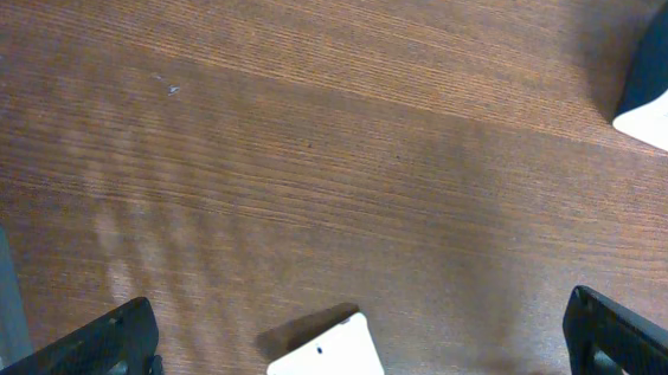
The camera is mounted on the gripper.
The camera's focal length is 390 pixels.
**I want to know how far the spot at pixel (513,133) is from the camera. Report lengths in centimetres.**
30.3 cm.

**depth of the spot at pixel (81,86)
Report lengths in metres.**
0.271 m.

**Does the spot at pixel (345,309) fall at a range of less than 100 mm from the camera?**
No.

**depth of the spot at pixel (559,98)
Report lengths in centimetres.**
30.7 cm.

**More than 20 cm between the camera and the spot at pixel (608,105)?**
Yes.

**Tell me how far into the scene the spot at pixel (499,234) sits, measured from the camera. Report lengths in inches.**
11.8 in.

